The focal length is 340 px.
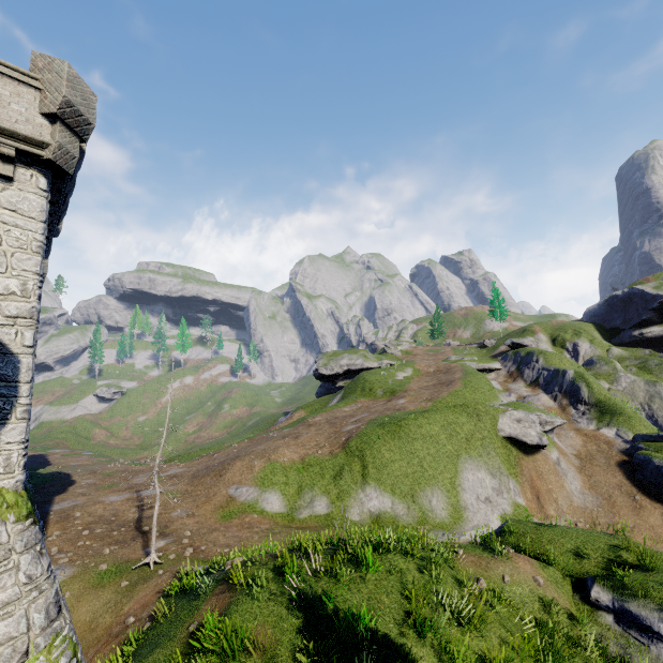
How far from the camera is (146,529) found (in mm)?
18071

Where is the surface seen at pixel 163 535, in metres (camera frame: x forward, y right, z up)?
(17.63, -8.73, -10.60)

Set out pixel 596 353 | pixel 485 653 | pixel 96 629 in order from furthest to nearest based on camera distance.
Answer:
1. pixel 596 353
2. pixel 96 629
3. pixel 485 653

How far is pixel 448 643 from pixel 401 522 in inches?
522

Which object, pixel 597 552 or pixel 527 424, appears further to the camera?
pixel 527 424

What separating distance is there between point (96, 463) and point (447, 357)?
51.2 metres

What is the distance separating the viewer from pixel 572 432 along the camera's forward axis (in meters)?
29.8

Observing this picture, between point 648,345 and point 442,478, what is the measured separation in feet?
156

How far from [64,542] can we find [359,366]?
41.3 metres

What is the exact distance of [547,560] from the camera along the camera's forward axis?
42.3ft

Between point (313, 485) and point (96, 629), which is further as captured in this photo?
point (313, 485)

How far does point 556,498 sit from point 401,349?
44.3 meters

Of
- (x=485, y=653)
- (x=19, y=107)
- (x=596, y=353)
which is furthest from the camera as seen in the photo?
(x=596, y=353)

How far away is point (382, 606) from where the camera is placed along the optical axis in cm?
879

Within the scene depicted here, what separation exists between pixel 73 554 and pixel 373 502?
15.7 m

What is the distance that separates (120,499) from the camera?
21882mm

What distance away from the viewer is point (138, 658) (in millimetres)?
8985

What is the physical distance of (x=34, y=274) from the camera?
10.3m

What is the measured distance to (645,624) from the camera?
10.0 metres

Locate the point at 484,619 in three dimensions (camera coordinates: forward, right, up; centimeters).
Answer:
(896, 402, -758)

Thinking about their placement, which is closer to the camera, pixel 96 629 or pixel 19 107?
pixel 19 107

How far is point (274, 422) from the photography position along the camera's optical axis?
6556 centimetres

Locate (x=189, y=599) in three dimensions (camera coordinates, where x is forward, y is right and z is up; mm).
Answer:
(10711, -4501, -8479)
